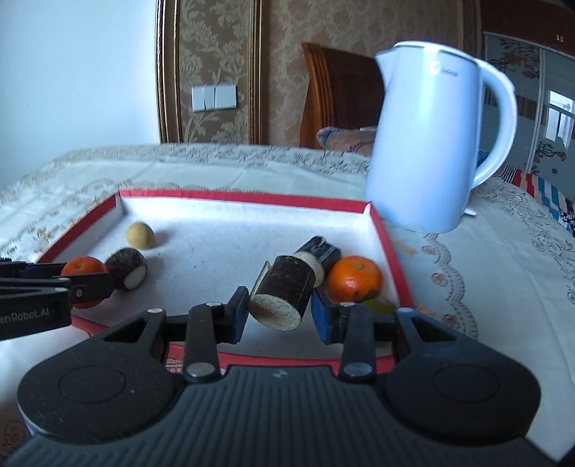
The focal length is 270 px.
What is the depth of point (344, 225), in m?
0.29
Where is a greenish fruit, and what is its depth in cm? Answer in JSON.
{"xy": [379, 305], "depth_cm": 16.2}
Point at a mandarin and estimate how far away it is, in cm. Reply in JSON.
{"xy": [354, 278], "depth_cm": 18.5}
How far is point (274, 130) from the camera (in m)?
1.17
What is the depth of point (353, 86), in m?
1.14
